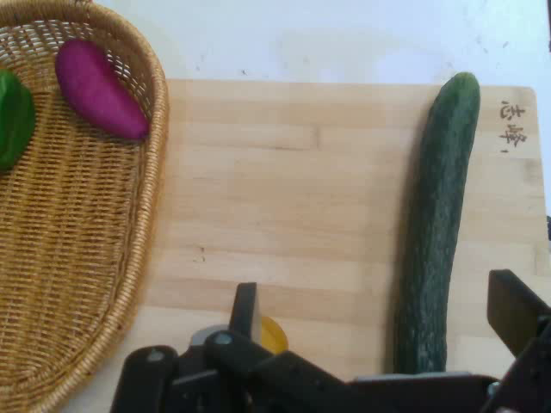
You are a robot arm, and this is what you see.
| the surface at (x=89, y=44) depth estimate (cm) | 46.9 |
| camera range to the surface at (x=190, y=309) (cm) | 40.1 |
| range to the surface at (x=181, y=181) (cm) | 44.6 |
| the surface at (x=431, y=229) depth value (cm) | 38.0 |
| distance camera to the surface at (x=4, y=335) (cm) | 40.2 |
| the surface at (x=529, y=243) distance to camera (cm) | 40.0 |
